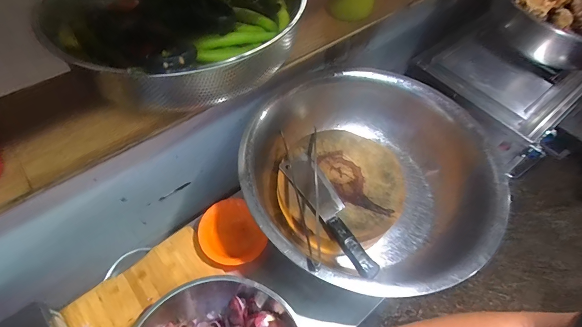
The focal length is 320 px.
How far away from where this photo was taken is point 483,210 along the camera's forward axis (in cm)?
72.3

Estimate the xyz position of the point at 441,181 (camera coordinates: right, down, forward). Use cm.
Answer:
(38.7, 4.7, 83.7)

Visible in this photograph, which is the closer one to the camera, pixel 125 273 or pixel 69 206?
pixel 125 273

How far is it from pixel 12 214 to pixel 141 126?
76.2 centimetres

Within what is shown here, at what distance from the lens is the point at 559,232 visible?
1887 millimetres

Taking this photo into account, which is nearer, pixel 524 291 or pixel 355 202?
pixel 355 202

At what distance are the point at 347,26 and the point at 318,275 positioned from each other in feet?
1.324

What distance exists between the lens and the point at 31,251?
84.4 centimetres

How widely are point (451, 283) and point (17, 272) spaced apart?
3.449 ft

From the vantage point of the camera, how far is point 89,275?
91.8 cm

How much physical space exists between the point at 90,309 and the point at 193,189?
39.7 centimetres

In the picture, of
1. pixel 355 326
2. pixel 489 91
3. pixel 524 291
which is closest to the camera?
pixel 355 326

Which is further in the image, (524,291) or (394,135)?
(524,291)

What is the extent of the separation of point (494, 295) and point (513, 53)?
123.0 centimetres

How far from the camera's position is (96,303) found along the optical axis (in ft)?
2.064

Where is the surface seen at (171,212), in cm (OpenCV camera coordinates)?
(-35.2, 14.5, 93.5)

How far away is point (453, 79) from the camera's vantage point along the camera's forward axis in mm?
885

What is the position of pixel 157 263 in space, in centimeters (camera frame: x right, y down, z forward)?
(-29.0, 21.7, 68.5)

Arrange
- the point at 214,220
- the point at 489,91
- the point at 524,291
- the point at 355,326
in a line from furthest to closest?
the point at 524,291 > the point at 489,91 > the point at 214,220 > the point at 355,326

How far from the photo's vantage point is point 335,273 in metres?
0.554

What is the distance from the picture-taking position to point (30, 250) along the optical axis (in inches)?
33.15

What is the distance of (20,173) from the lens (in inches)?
11.86

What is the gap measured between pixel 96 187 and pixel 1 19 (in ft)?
1.751
